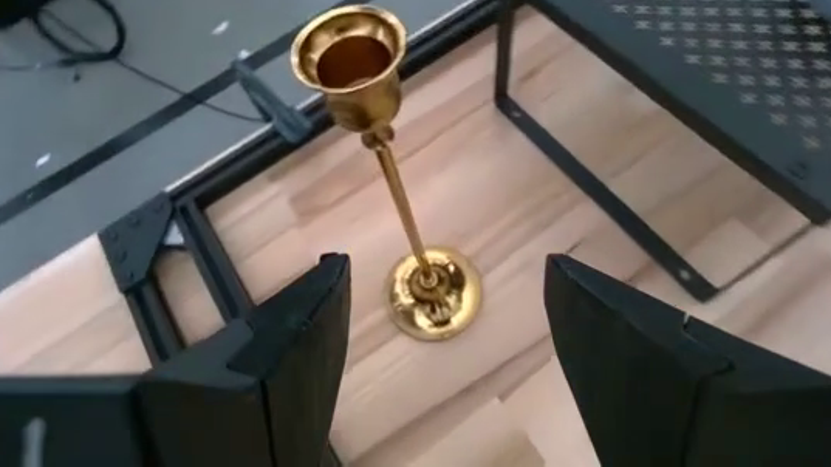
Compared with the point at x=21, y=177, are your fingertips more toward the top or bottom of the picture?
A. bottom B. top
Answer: A
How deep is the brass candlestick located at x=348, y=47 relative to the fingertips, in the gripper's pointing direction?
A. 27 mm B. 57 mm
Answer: B
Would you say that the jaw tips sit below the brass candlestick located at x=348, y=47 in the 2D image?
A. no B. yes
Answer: B
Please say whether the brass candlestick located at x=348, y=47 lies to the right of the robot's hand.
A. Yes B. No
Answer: B
